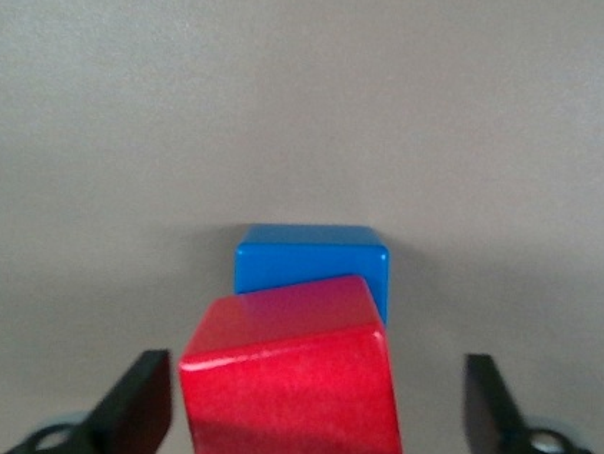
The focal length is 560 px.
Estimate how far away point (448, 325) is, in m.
0.230
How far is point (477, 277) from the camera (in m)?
0.231
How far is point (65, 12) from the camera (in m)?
0.209
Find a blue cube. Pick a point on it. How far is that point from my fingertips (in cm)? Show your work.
Where the fingertips would meet: pixel (323, 373), depth: about 16.4 cm
Blue cube: pixel (314, 262), depth: about 17.9 cm
Ahead = object depth - fingertip depth = 17.9 - 16.4 = 1.5 cm
Right of the fingertips: about -0.4 cm
Down from the fingertips: about -3.0 cm
Straight-line distance = sqrt(ahead^2 + right^2 + down^2) = sqrt(1.5^2 + (-0.4)^2 + (-3.0)^2) = 3.4 cm
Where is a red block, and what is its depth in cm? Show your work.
Pixel: (292, 406)
Edge pixels: (189, 420), (392, 391)
Span in pixels = sqrt((392 - 189)^2 + (420 - 391)^2) = 205 px
True span: about 4.8 cm
Distance = focal length * true span / span in pixels = 560 * 4.8 / 205 = 13.1 cm
